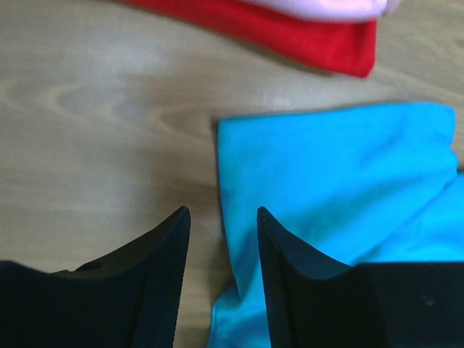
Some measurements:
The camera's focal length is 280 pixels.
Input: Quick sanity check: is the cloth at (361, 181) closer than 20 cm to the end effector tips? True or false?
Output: true
